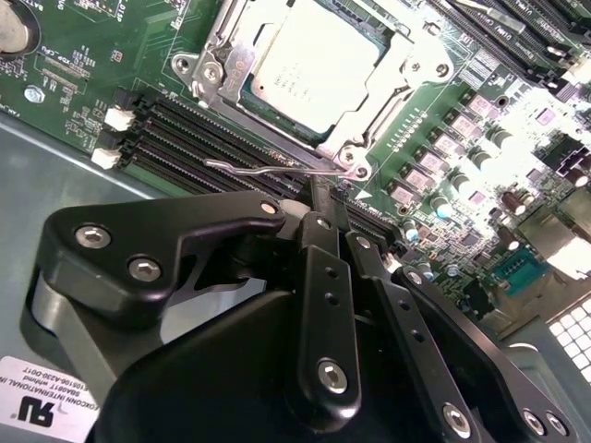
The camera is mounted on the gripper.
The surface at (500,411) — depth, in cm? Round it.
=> 8 cm.
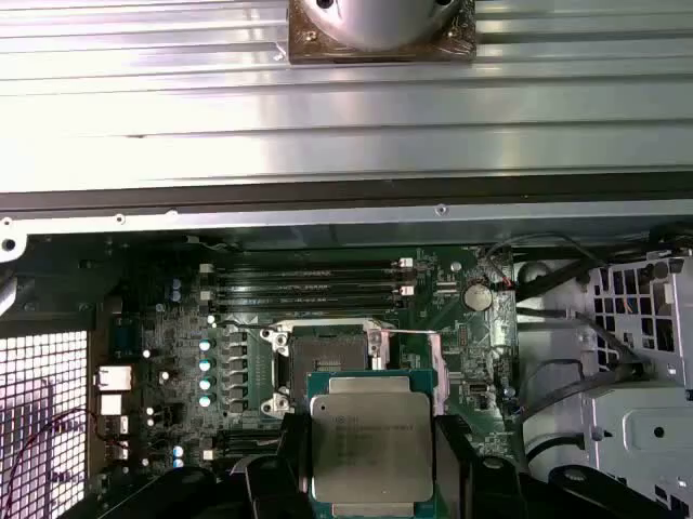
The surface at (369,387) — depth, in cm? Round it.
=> 16 cm.
